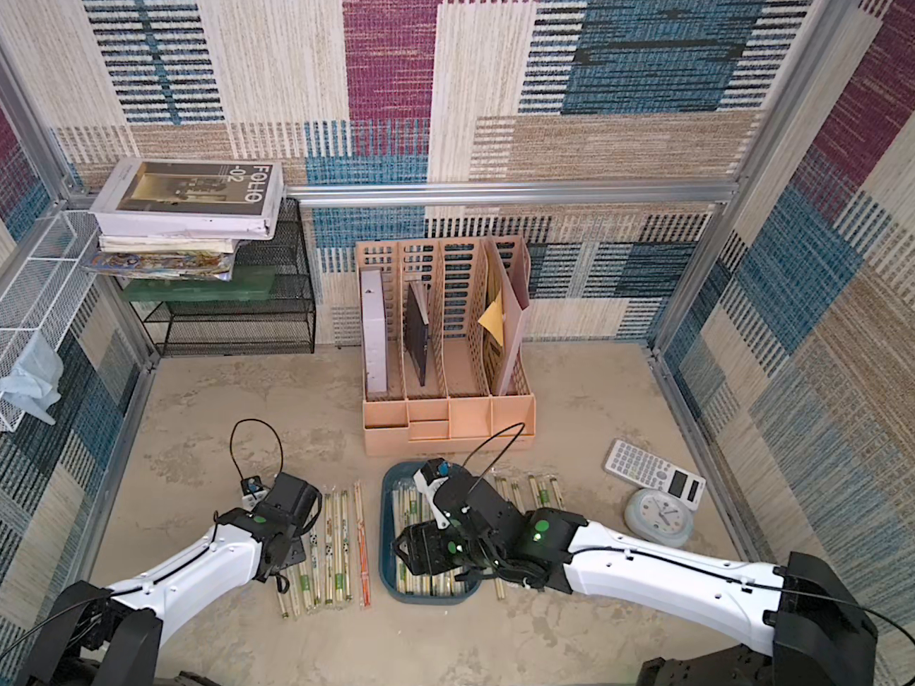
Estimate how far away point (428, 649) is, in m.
0.833
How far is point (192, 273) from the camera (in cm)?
81.9
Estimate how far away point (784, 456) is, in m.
0.899
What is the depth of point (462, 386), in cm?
114.9
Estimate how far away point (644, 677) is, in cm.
68.4
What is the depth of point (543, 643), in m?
0.833
